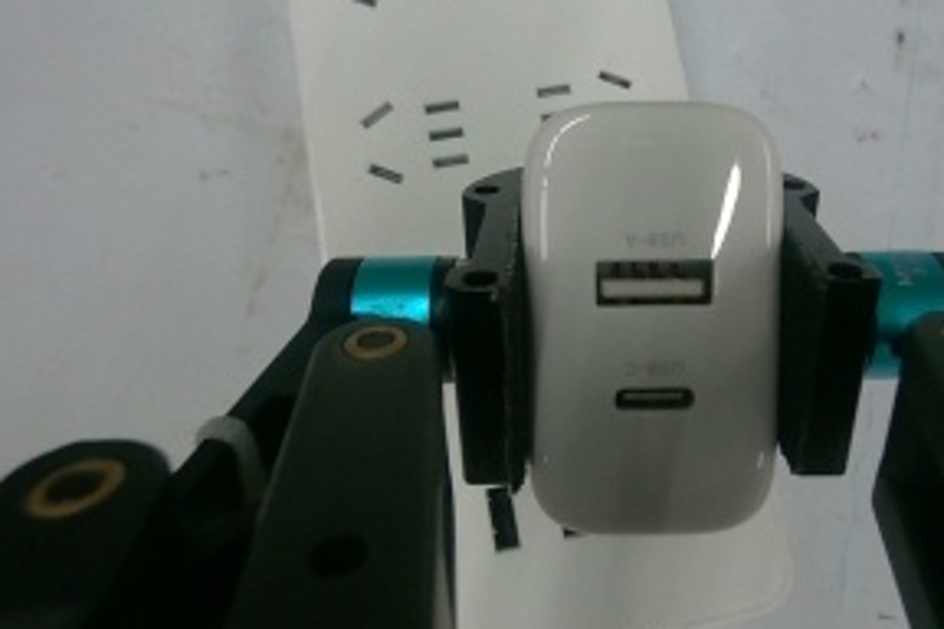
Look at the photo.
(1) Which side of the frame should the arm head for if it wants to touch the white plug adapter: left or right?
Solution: right
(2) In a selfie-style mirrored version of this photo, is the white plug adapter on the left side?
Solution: yes
